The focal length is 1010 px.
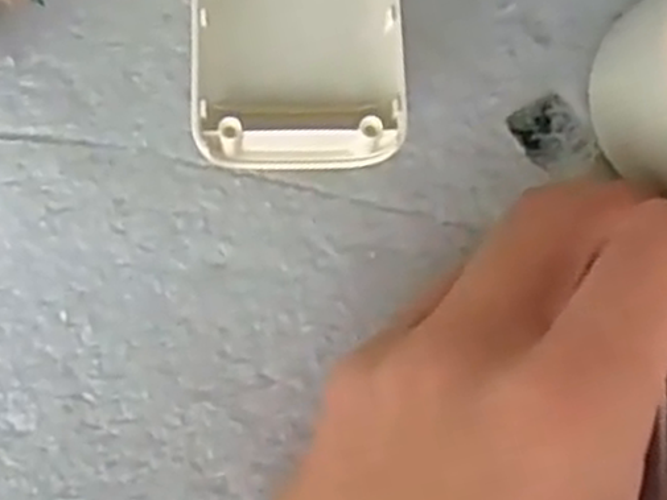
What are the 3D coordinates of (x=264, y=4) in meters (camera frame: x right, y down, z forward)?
(-0.016, -0.054, 0.222)

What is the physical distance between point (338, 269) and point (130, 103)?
0.06 metres

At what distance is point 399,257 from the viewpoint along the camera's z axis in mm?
234

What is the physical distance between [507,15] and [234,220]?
84mm

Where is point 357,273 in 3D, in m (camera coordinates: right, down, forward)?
(0.005, 0.005, 0.231)

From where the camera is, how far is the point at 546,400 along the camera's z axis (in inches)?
6.64

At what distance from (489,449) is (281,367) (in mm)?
66

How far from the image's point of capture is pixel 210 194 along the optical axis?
0.23 metres

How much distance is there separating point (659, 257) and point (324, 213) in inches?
3.12

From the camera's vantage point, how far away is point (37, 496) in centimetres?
21.2

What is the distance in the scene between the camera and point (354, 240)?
0.23 meters

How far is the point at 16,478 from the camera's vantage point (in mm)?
212

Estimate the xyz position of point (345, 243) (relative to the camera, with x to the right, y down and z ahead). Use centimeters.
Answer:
(0.2, -0.2, 23.2)

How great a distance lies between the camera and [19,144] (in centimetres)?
22.2

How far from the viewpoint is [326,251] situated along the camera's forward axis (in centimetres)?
23.1

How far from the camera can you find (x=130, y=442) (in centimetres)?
21.7
